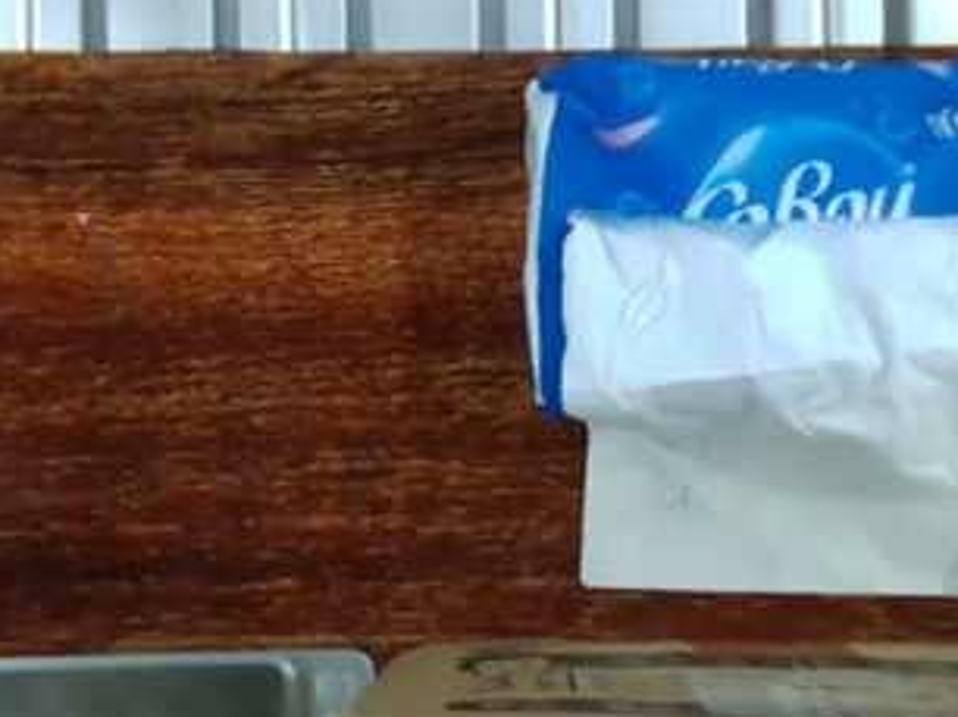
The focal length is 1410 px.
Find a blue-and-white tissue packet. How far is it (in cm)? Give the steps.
Pixel: (803, 277)
Opposite edges: (801, 589), (805, 63)
Apparent size = √((805 − 801)² + (589 − 63)²) = 526 px
Actual size ≈ 15.1 cm
Depth = focal length × actual size ÷ apparent size = 1410 × 15.1 ÷ 526 = 40.5 cm
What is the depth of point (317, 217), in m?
0.428
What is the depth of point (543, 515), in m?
0.426
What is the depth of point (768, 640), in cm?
42.2
